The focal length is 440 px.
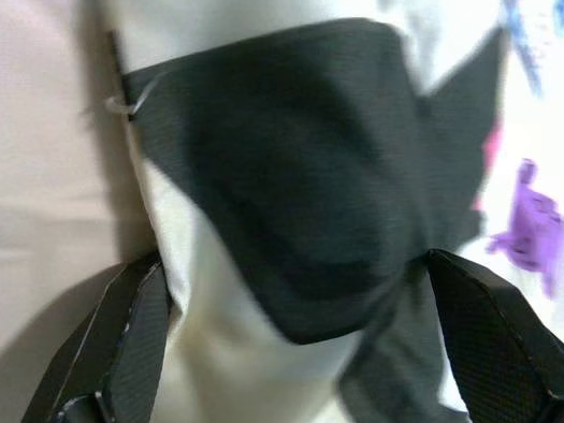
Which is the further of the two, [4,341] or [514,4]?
[514,4]

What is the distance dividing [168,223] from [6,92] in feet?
0.12

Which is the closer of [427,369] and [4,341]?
[4,341]

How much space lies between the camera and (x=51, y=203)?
0.275 feet

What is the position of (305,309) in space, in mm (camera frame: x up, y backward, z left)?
(-23, -102, -6)

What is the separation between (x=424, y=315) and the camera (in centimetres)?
11.4

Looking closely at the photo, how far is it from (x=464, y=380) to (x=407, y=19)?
0.08m

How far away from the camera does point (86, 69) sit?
7.8 cm

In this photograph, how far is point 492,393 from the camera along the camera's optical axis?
0.08 metres

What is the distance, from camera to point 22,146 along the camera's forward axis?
0.08 metres

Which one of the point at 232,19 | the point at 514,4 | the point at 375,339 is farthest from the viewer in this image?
the point at 514,4

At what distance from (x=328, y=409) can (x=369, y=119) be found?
0.08 m

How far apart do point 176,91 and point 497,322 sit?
0.07 metres

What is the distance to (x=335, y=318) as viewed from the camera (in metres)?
0.10

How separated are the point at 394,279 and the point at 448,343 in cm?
1.8

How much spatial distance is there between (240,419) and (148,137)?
71 mm

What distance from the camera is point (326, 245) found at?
0.310ft

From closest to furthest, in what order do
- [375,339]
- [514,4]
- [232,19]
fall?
[232,19] < [375,339] < [514,4]

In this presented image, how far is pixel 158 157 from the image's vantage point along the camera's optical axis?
0.280 feet

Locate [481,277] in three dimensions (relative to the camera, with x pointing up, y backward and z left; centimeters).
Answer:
(-1.4, -9.4, -4.3)

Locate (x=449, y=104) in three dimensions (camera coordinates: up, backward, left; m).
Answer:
(0.029, -0.119, -0.046)

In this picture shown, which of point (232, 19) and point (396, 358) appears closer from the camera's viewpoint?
point (232, 19)

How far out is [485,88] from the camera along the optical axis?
13.3cm
